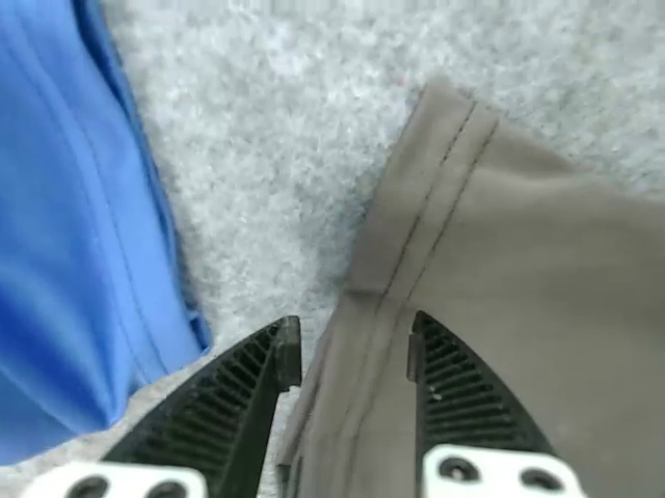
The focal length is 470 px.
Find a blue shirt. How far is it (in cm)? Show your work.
Position in the image: (62, 239)
Endpoints: (105, 27), (105, 429)
Size in pixels = 429 - 27 = 402 px
Actual size ≈ 10.3 cm
Depth = focal length * actual size / size in pixels = 470 * 10.3 / 402 = 12.0 cm
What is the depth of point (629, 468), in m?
0.145
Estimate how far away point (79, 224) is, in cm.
11.6
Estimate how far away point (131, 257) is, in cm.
11.8
